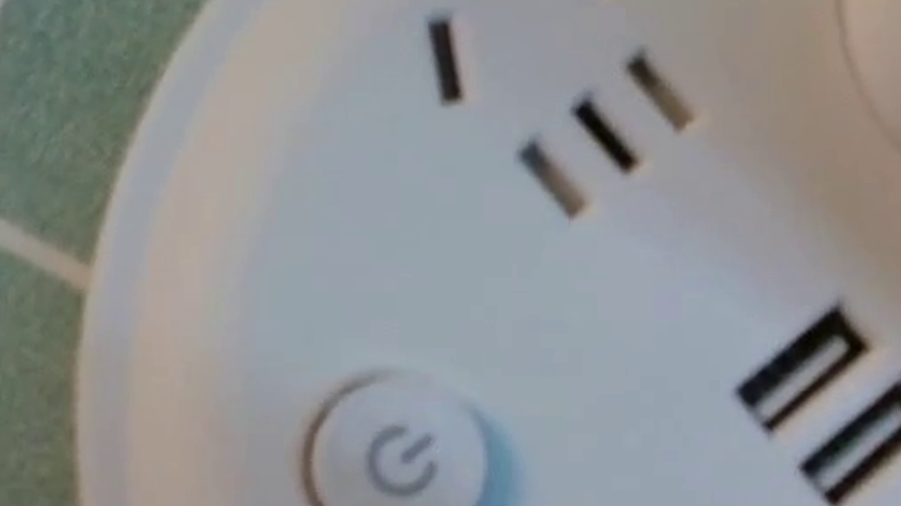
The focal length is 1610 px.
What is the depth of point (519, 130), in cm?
14.3
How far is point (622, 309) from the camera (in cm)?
14.2
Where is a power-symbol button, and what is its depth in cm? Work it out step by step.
Position in the image: (397, 448)
Edge pixels: (306, 462), (487, 462)
Span in pixels = 487 - 306 = 181 px
Real span ≈ 1.6 cm
Distance from the camera = focal length × real span / span in pixels = 1610 × 1.6 / 181 = 14.2 cm
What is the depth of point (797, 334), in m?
0.143
